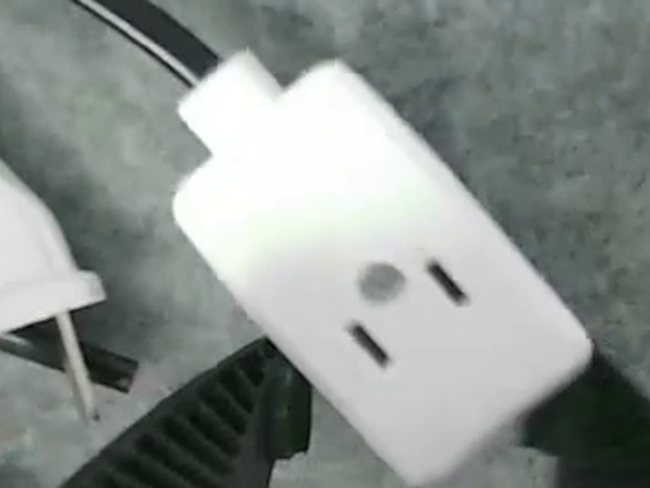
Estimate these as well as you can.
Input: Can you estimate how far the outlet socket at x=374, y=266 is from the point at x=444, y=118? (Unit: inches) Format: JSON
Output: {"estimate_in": 1.2}
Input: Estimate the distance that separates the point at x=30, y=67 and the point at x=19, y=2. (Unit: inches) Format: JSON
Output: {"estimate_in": 0.3}
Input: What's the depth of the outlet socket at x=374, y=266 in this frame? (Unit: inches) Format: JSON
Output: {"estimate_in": 3.8}
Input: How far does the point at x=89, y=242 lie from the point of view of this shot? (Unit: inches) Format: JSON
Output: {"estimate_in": 4.8}
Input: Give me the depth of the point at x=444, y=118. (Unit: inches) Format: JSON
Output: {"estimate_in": 4.6}
